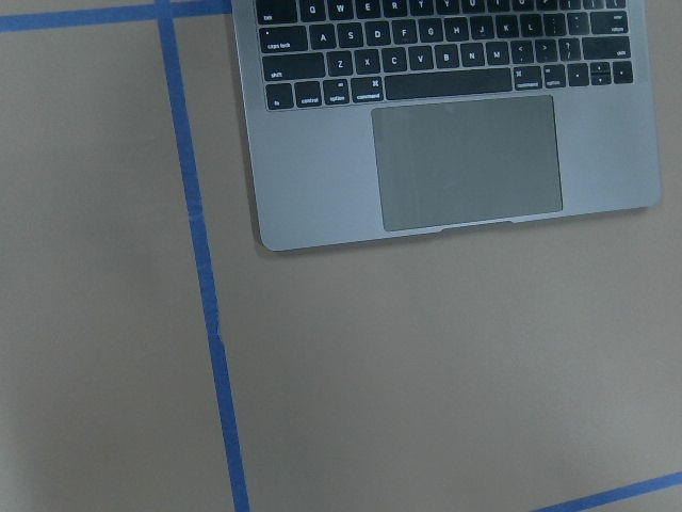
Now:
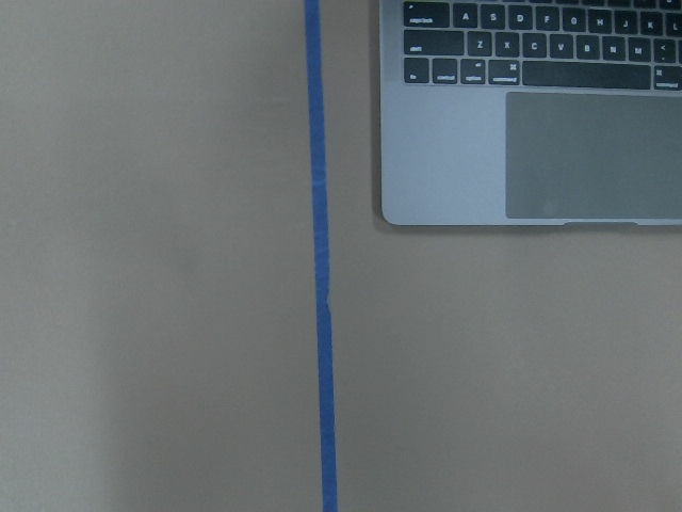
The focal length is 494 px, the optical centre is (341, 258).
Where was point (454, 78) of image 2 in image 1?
[318, 100]
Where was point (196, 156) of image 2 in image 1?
[66, 204]
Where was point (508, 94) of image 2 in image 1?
[374, 110]
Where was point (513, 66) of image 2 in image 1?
[375, 82]
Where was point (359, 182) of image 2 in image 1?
[236, 212]
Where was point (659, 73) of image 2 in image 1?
[518, 74]
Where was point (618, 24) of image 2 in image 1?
[475, 30]
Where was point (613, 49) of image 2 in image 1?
[472, 55]
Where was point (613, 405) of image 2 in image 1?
[509, 396]
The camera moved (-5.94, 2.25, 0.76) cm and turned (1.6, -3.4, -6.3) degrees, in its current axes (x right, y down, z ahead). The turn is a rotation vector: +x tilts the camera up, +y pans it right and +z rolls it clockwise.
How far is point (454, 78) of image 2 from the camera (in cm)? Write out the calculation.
Match in image 1: (318, 100)
Lens distortion: small
With the camera's turn undone = (318, 100) rotated by (-1.6, 3.4, 6.3) degrees = (364, 115)
Shift in x = 364 - 454 = -90 px
Pixels from centre = 364 - 341 = 23 px
Depth = (focal length * move right - pixels from centre * move ahead) / shift = (494 * (-5.94) - 23 * 0.76) / (-90) = (-2934.36 - 17.48) / (-90) = -2951.84 / (-90) = 32.8 cm
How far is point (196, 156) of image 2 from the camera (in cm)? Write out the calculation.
Match in image 1: (66, 204)
Lens distortion: small
With the camera's turn undone = (66, 204) rotated by (-1.6, 3.4, 6.3) degrees = (111, 192)
Shift in x = 111 - 196 = -85 px
Pixels from centre = 111 - 341 = -230 px
Depth = (focal length * move right - pixels from centre * move ahead) / shift = (494 * (-5.94) - (-230) * 0.76) / (-85) = (-2934.36 - (-174.8)) / (-85) = -2759.56 / (-85) = 32.5 cm
